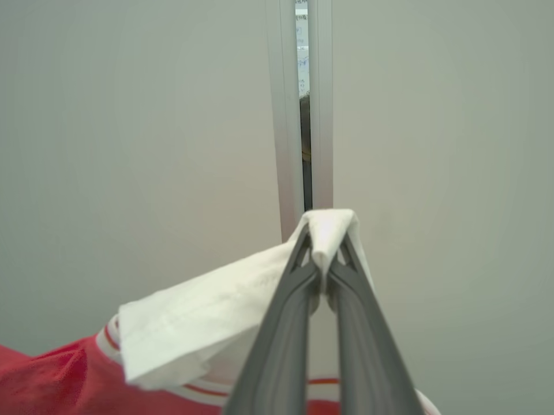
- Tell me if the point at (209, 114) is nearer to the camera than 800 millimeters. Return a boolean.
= True
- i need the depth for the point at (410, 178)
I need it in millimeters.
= 400
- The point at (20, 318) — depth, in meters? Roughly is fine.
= 0.63
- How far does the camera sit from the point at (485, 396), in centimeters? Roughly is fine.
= 46
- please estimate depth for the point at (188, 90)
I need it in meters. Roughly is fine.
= 0.44
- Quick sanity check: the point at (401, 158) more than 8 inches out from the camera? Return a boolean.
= True
